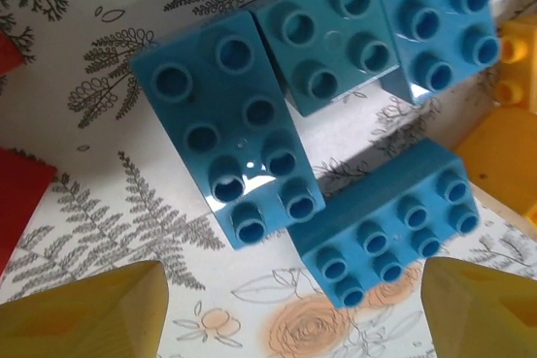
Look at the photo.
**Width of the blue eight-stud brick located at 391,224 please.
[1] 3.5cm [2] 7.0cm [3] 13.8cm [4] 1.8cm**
[1]

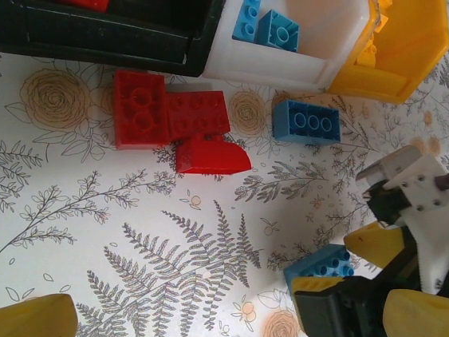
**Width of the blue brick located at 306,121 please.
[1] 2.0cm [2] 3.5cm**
[2]

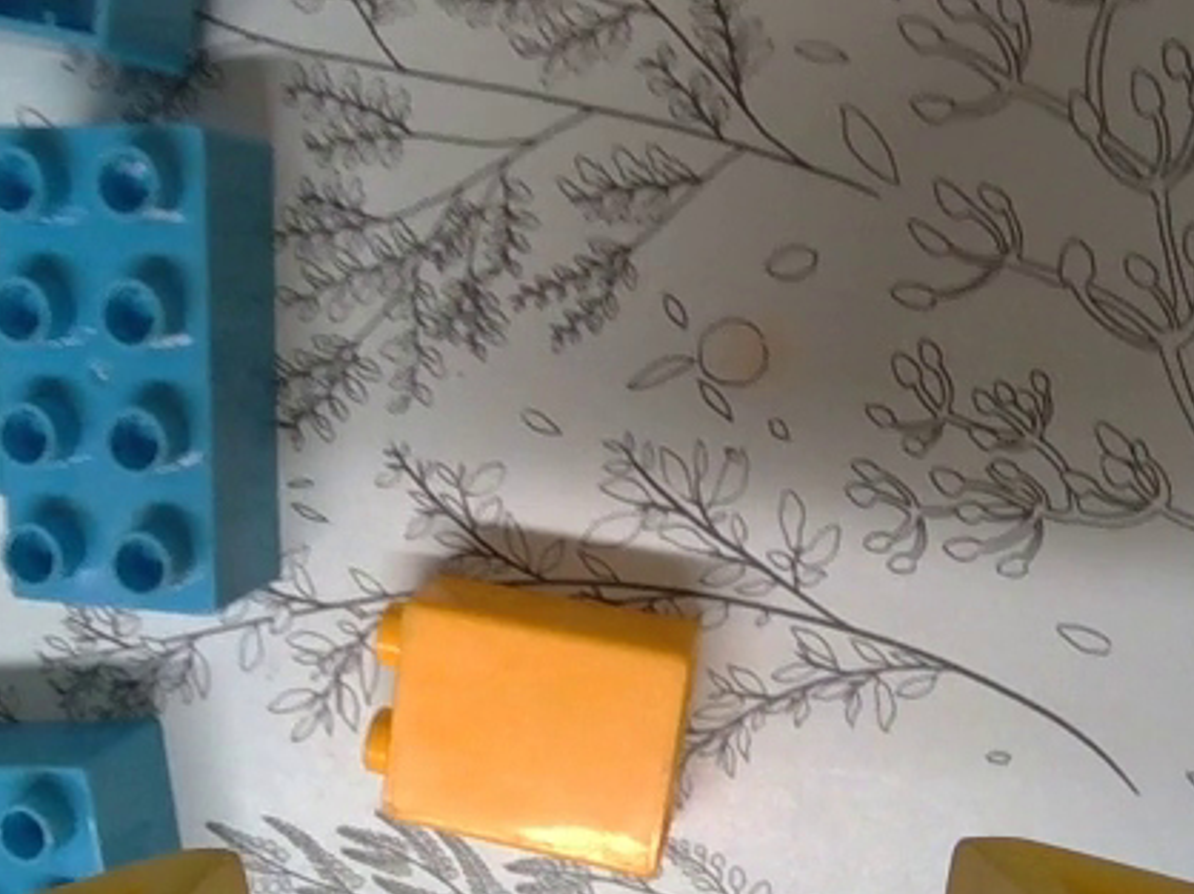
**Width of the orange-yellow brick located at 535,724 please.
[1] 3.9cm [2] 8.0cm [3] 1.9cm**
[1]

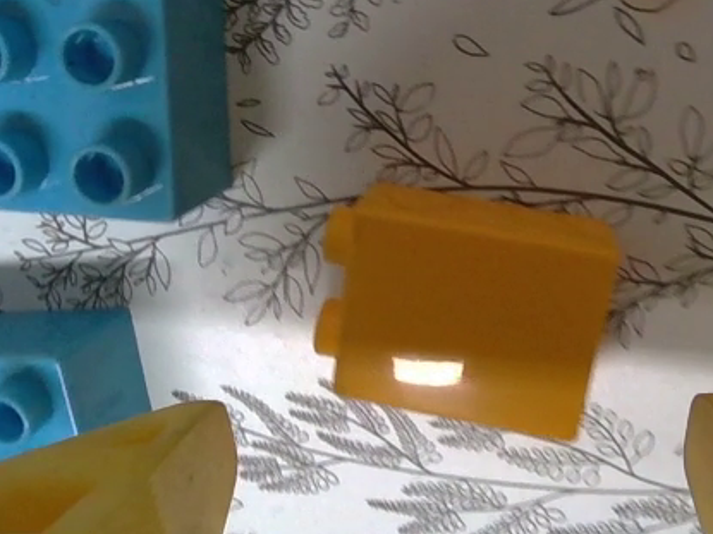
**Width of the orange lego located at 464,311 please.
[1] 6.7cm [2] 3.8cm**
[2]

